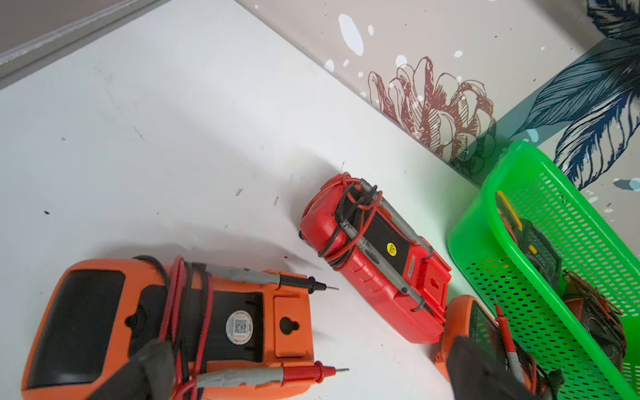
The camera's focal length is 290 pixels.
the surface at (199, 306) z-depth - 194 mm.
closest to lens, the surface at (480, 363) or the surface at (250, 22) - The surface at (480, 363).
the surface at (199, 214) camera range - 263 mm.
